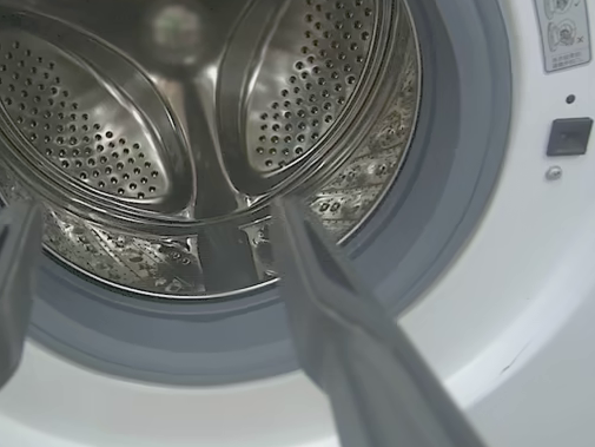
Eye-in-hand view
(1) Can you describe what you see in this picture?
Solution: Two grey gripper fingers are in front of the open door of a white front-loading washing machine, with its shiny perforated metal drum visible inside a grey rubber seal.
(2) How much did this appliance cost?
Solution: I can't tell its price from the photo.
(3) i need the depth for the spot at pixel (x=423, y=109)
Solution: It's 0.385 metres away.
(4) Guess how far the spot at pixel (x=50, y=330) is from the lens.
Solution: Roughly 0.363 metres from the viewpoint.
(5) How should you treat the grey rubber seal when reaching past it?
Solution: Gently, without snagging or tearing it.
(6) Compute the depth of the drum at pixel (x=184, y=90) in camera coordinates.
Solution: 0.685 metres from the camera.
